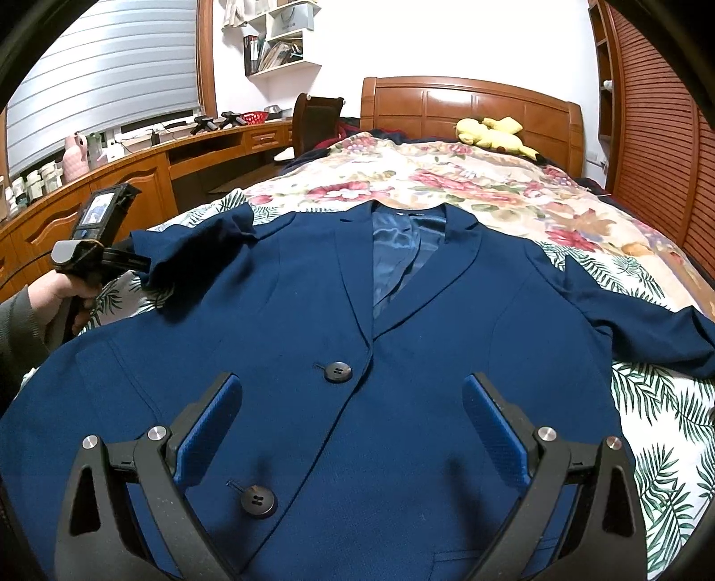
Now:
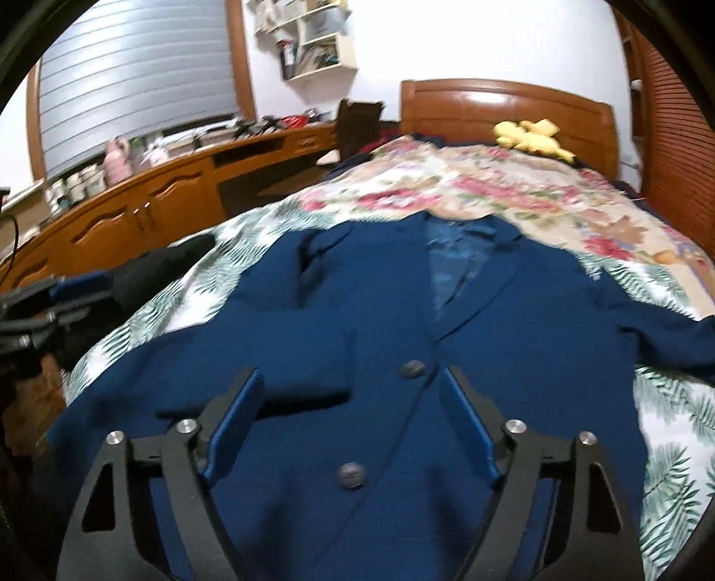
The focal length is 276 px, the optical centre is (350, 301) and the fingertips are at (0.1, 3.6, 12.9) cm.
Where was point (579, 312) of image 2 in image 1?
[543, 302]
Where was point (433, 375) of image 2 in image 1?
[364, 378]
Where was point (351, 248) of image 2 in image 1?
[288, 239]
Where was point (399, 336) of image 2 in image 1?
[330, 333]
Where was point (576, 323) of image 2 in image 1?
[540, 315]
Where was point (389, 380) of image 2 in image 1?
[314, 383]
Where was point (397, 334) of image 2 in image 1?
[328, 331]
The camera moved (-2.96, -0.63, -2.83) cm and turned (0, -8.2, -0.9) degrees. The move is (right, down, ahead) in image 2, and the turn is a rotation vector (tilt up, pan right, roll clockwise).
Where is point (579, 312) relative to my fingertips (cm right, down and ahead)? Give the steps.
In image 1: (543, 302)
Lens distortion: too large to triangulate
Estimated depth: about 20.7 cm
Right of the camera: about 23.2 cm
Down from the camera: about 1.0 cm
From the fingertips = (right, down, depth) - fingertips = (23.2, 1.0, 20.7) - (0.1, 3.6, 12.9) = (23.1, -2.6, 7.8) cm
If I closed now, would that point be between the fingertips? no
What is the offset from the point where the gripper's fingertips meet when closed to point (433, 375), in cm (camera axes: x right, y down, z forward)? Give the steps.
In image 1: (364, 378)
Lens distortion: too large to triangulate
Estimated depth: about 19.5 cm
Right of the camera: about 6.2 cm
Down from the camera: about 5.5 cm
From the fingertips = (right, down, depth) - fingertips = (6.2, 5.5, 19.5) - (0.1, 3.6, 12.9) = (6.1, 1.9, 6.6) cm
If I closed now, would that point be between the fingertips? no
